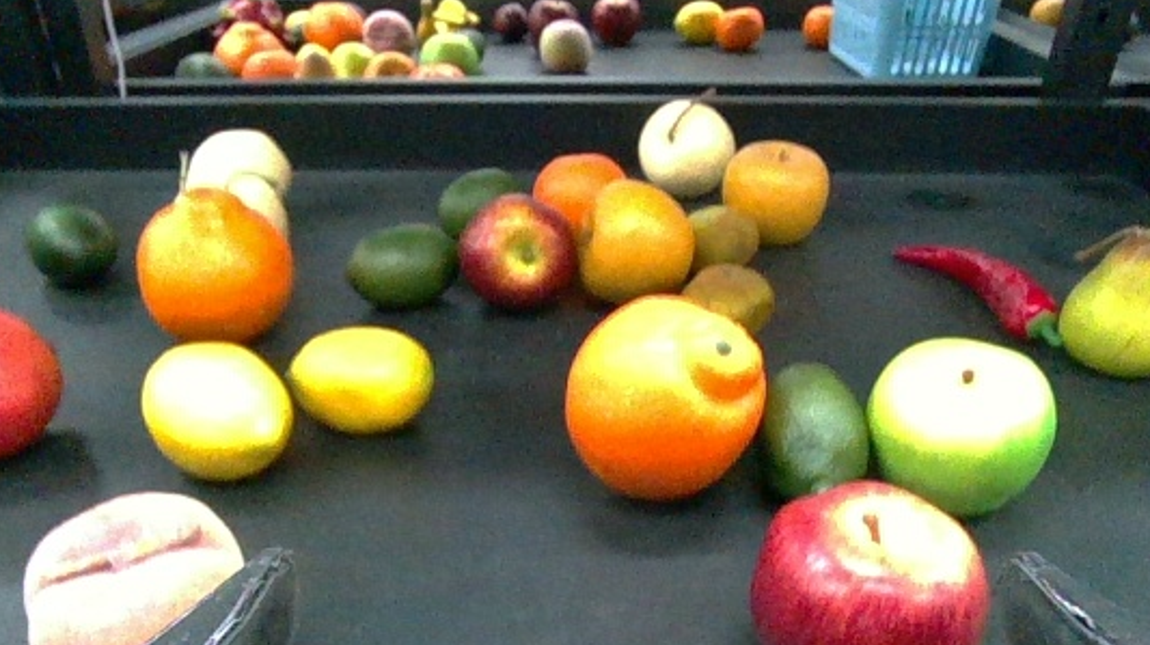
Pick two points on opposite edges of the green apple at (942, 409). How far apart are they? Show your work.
Actual span ~ 8.4 cm
Edges: (878, 375), (1043, 464)
Span in the image = sqrt((1043 - 878)**2 + (464 - 375)**2) = 187 px
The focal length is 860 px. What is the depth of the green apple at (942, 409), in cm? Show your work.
Distance from the camera = focal length * actual span / span in the image = 860 * 8.4 / 187 = 38.6 cm
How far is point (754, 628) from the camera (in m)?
0.353
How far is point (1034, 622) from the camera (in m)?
0.093
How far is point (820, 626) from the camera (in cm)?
28.8
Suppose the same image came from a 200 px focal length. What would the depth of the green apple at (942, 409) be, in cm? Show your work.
Distance from the camera = focal length * actual span / span in the image = 200 * 8.4 / 187 = 9.0 cm
